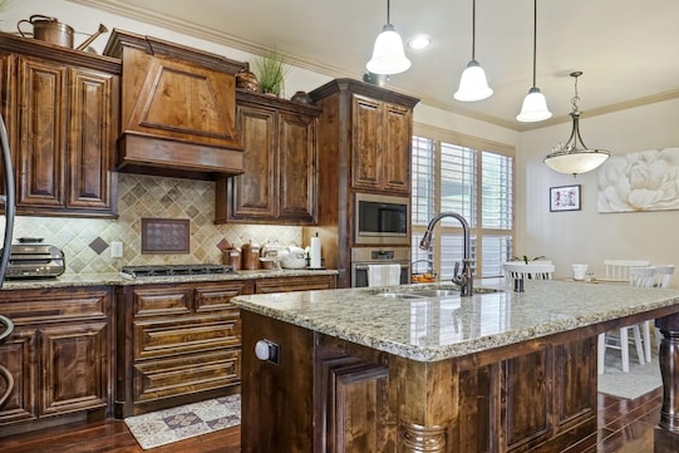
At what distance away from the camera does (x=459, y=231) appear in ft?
18.9

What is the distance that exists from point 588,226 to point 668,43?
2.50 metres

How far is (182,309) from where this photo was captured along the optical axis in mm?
2882

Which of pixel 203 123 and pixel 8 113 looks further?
pixel 203 123

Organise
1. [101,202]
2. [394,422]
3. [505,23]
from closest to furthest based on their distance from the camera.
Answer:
[394,422]
[101,202]
[505,23]

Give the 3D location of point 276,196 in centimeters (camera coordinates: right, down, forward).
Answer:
(-55, -26, 372)

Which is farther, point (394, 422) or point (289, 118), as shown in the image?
point (289, 118)

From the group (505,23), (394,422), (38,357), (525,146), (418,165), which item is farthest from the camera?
(525,146)

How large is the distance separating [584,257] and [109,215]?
5.73 metres

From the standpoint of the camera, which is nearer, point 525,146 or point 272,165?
point 272,165

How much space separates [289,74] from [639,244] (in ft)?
15.2

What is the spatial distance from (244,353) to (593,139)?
229 inches

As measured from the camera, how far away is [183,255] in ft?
11.5

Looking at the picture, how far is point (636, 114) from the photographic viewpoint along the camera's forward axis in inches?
216

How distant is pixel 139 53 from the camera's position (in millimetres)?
2938

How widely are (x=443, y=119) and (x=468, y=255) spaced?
13.0ft

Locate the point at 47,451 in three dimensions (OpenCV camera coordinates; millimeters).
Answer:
(-1595, 1225, 2237)

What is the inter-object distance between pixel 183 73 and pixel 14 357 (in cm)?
212

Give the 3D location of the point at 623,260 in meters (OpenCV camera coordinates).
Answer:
(3.50, 0.43, 5.43)

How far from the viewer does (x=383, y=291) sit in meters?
2.17

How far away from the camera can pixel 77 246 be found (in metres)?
3.04

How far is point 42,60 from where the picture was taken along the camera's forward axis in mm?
2699

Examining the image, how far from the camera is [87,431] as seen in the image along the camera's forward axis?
249 centimetres
